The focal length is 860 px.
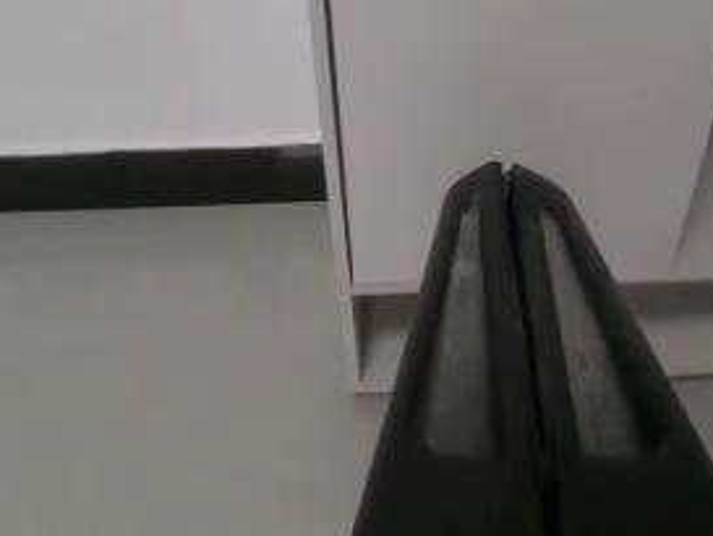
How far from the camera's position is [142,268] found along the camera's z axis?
991mm

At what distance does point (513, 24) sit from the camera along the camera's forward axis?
0.550 metres

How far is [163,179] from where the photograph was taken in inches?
40.26

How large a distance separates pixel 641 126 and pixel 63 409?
613 mm

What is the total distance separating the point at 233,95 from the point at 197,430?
35.9 centimetres

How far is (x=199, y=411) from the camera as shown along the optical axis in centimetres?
86.8

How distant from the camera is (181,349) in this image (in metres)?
0.916

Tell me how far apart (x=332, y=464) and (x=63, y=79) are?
499 mm

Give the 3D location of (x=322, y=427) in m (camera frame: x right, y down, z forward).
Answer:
(-0.031, 0.154, 0.847)

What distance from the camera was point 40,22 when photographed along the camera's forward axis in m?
0.897

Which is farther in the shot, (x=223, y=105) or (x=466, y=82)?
(x=223, y=105)

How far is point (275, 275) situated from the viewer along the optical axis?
3.190ft

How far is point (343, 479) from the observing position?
0.807 m

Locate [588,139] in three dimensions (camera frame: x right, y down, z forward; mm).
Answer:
(172, -95, 618)

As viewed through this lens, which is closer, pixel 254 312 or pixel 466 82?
pixel 466 82

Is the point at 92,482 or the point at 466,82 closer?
the point at 466,82

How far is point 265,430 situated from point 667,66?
0.505 m

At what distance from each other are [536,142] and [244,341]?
0.423 meters

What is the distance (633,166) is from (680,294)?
0.297 meters

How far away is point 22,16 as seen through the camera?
893 millimetres

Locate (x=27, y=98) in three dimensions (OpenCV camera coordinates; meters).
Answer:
(-0.355, -0.186, 0.962)
